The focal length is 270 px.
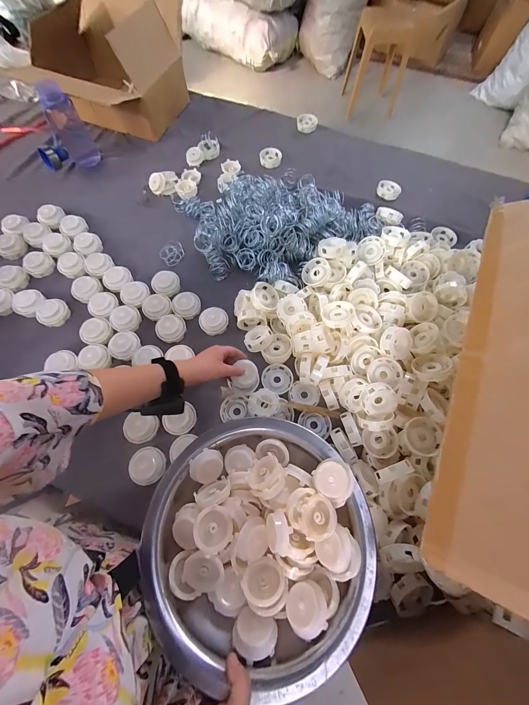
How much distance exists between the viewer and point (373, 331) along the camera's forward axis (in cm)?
52.8

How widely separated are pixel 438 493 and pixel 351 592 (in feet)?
0.578

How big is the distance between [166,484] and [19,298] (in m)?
0.518

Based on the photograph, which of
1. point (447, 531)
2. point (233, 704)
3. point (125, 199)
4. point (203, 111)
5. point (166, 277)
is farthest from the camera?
point (203, 111)

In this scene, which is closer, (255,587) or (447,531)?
(447,531)

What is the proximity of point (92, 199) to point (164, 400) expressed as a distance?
642 mm

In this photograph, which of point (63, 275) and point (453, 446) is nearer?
point (453, 446)

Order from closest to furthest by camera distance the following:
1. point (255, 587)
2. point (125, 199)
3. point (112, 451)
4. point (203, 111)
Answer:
point (255, 587)
point (112, 451)
point (125, 199)
point (203, 111)

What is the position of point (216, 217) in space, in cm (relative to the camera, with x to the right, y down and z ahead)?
(-10.2, -29.0, 58.9)

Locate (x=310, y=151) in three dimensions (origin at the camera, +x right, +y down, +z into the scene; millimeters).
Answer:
(147, -646, 883)

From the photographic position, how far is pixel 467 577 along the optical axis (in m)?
0.226

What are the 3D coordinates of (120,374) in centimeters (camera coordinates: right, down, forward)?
(-19.2, 3.0, 36.6)

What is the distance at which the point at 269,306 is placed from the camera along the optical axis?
0.570m

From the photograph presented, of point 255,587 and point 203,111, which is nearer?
point 255,587

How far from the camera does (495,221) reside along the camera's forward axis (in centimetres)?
37.3

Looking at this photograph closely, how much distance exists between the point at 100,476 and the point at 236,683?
37.6 cm

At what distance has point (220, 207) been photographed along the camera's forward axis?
1.939ft

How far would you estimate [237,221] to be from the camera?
0.595 meters

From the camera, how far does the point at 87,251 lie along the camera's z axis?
628mm

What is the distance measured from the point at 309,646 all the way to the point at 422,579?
0.195m

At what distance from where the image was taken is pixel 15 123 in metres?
0.800

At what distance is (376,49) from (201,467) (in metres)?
2.498

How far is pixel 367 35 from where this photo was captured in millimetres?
1599
